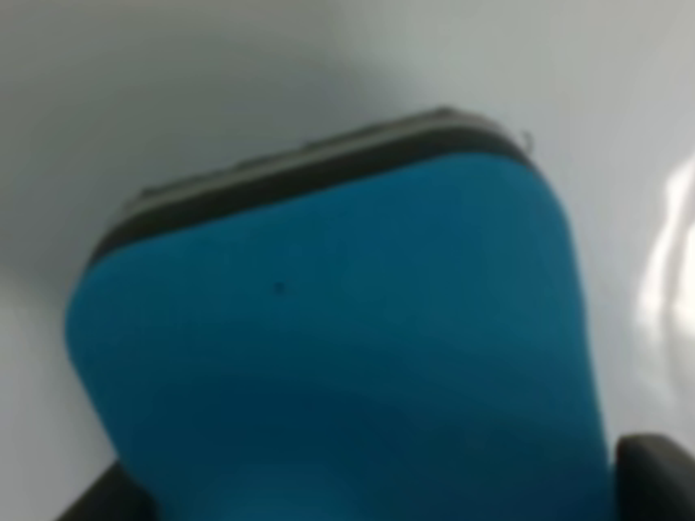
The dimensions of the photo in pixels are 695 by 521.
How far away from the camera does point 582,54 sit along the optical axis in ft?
0.44

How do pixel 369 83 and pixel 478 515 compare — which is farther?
pixel 369 83

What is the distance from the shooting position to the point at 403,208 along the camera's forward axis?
0.09 m

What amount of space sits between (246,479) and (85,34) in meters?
0.06

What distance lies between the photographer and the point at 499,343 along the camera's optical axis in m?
0.10

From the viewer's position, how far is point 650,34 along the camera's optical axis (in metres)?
0.14

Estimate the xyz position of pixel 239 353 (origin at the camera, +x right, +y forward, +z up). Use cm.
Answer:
(-1.1, 9.8, -0.9)

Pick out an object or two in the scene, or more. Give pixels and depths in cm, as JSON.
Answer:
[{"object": "eraser", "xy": [341, 380], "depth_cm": 10.0}]

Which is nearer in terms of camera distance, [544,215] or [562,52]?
[544,215]

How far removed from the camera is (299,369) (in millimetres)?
100

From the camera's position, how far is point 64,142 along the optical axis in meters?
0.14

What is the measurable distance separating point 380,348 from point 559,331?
1.8 cm

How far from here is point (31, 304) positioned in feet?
0.47

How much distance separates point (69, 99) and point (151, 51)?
13mm

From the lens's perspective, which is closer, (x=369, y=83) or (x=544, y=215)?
(x=544, y=215)

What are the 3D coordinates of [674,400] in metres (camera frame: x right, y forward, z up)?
(0.053, 0.162, -0.023)

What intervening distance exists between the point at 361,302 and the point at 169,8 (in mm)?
55

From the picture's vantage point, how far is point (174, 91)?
134 millimetres
